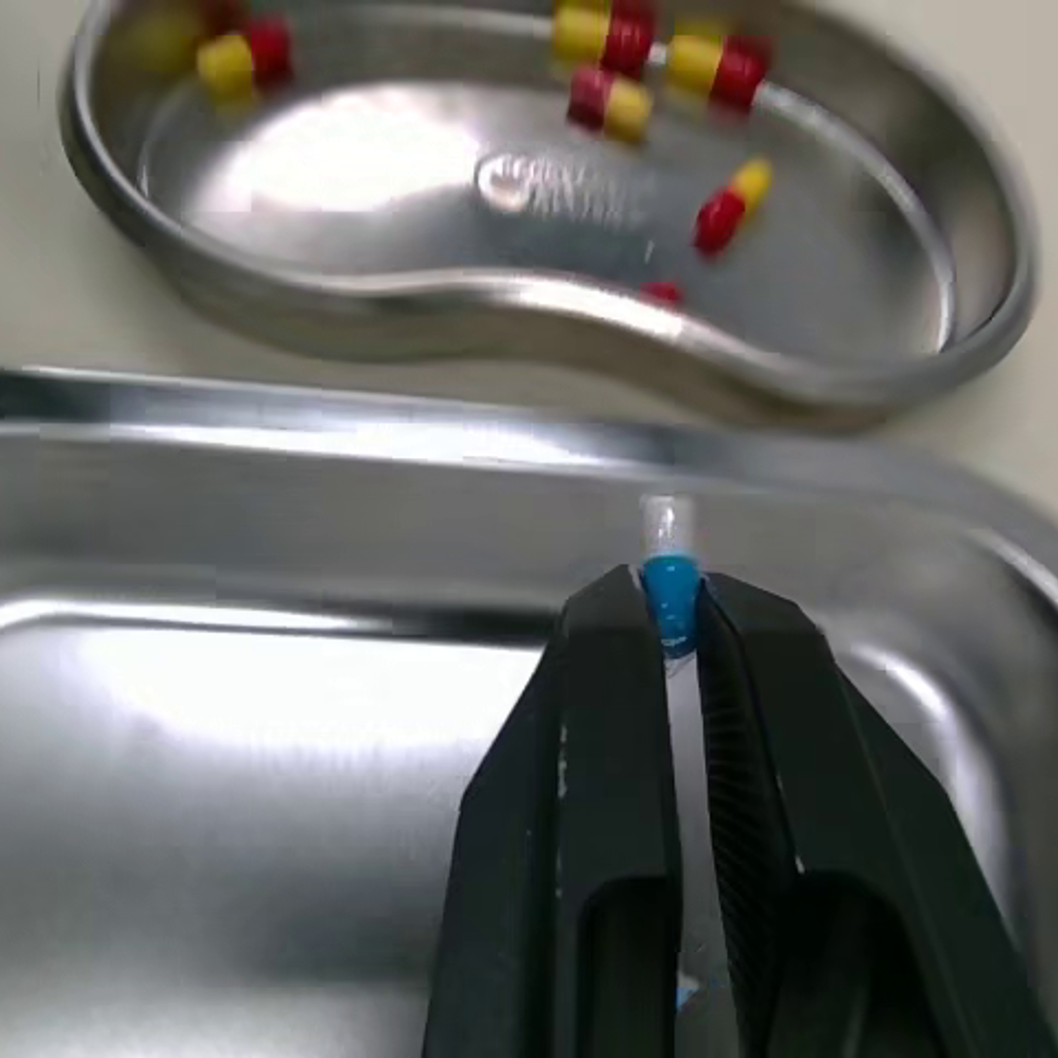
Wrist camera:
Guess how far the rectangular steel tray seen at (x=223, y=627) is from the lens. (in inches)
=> About 5.0 in
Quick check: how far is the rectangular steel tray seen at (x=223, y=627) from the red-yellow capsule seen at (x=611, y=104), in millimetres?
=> About 142 mm
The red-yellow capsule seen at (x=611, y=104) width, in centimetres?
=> About 1.3 cm
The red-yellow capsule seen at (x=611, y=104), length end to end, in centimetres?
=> About 1.9 cm
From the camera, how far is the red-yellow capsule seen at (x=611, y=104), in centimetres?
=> About 19.4 cm
